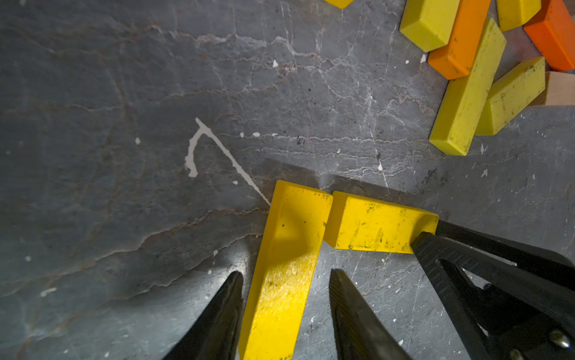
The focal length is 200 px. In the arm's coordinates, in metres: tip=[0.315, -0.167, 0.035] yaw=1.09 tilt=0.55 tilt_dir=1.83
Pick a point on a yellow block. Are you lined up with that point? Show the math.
Yellow block: pixel (289, 237)
Going straight down, the gripper lands at: (280, 277)
Gap right in the picture ≈ 0.005 m
Gap up in the picture ≈ 0.019 m
Picture right, in the arm's axes = (cos(yaw), sin(yaw)) = (cos(1.09), sin(1.09)) = (0.462, 0.887)
Picture up, in the arm's axes = (-sin(yaw), cos(yaw)) = (-0.887, 0.462)
Move = gap right · picture right + gap up · picture up = 0.005 · (0.462, 0.887) + 0.019 · (-0.887, 0.462) = (-0.015, 0.013) m
Goal = tip + move = (0.315, -0.167) + (-0.015, 0.013) = (0.300, -0.154) m
Length of the move = √((-0.015)² + 0.013²) = 0.01985 m
Lined up (within 0.02 m)? 0.01985 < 0.02, so yes
